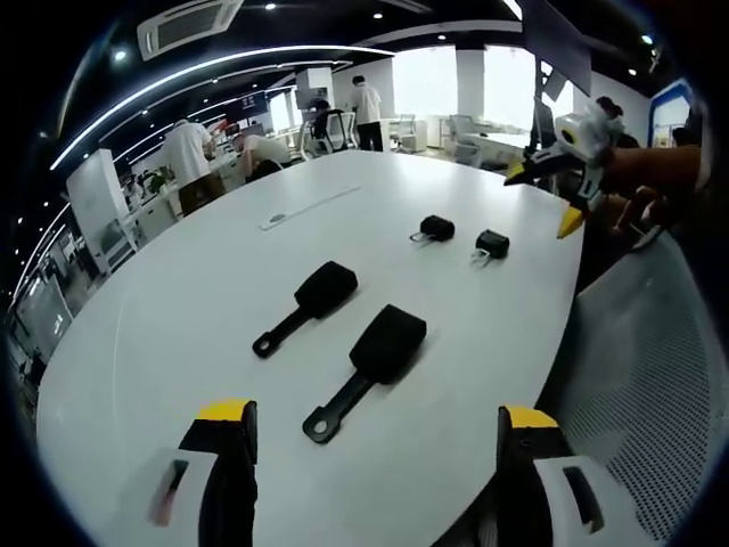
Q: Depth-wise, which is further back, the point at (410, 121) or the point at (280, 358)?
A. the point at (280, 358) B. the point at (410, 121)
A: B
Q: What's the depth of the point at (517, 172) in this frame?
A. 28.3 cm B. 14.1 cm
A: A
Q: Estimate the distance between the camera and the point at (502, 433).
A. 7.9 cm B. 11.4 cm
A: A
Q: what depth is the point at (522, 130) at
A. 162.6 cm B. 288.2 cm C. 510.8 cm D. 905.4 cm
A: B
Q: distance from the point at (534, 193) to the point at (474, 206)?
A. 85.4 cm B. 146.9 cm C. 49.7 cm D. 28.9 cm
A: D
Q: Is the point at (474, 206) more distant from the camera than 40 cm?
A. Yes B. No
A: A
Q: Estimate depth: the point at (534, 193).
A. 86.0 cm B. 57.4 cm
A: B
